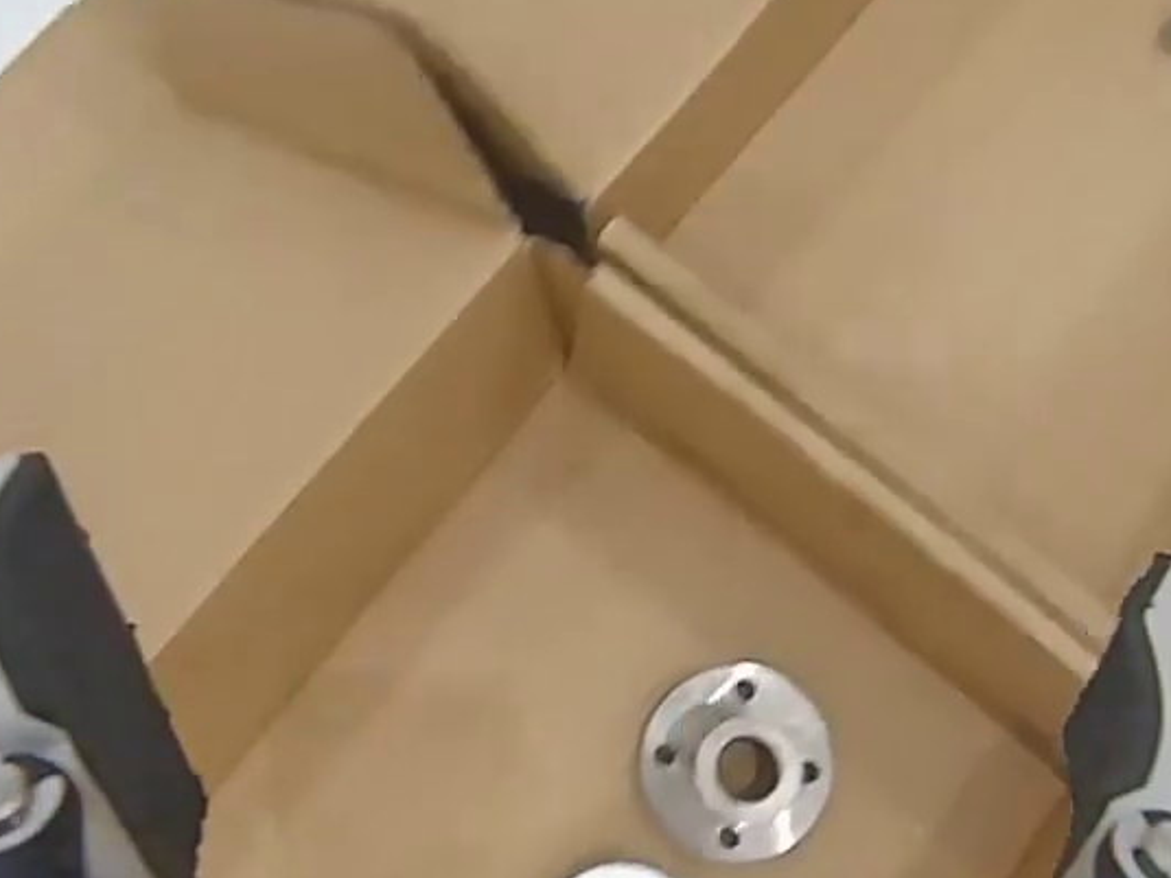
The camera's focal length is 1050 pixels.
11 cm wide hole, the washer at x=734, y=747 pass or not
1: No 2: Yes
2
